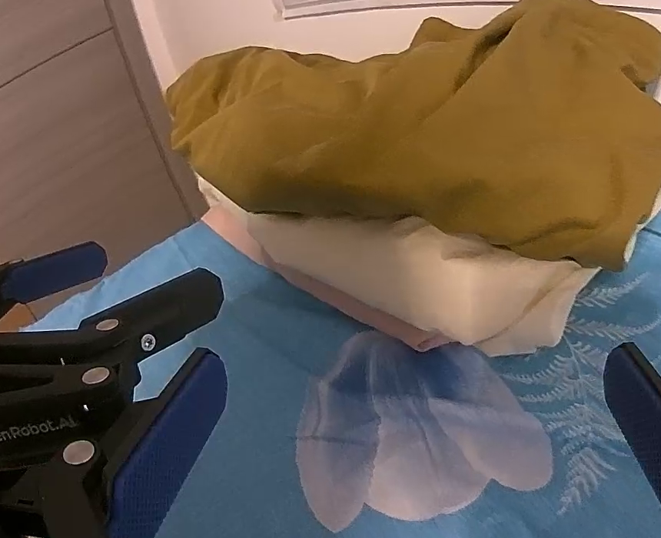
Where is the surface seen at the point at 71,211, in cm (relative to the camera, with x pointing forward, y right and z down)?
(117.2, -72.7, -13.7)

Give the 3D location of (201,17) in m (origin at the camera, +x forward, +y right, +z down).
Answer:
(0.830, -0.277, -0.488)

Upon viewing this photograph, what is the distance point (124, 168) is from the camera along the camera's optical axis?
4.070ft

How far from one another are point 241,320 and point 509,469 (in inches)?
8.02

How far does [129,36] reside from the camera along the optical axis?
3.614 ft

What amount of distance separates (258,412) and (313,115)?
0.572 feet

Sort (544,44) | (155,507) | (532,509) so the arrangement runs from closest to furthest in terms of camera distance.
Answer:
(155,507) → (532,509) → (544,44)

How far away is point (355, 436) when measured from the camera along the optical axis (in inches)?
8.90

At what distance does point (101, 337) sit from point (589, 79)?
0.800 ft

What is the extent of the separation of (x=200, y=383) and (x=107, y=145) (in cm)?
129.0

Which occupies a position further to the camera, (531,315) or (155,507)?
(531,315)

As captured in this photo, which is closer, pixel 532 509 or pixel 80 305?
pixel 532 509

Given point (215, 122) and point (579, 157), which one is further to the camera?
point (215, 122)

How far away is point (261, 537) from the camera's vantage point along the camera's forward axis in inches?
7.58

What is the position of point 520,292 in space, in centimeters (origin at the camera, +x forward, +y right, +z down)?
(19.2, 8.1, 1.1)

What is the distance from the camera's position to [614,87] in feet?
0.655

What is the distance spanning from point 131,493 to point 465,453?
0.165 m

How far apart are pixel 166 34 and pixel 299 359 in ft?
3.511

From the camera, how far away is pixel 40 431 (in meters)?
0.098

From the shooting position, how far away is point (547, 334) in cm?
18.6

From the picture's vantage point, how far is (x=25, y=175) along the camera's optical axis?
1073mm

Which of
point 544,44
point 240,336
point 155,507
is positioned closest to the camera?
point 155,507

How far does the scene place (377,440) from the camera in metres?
0.221
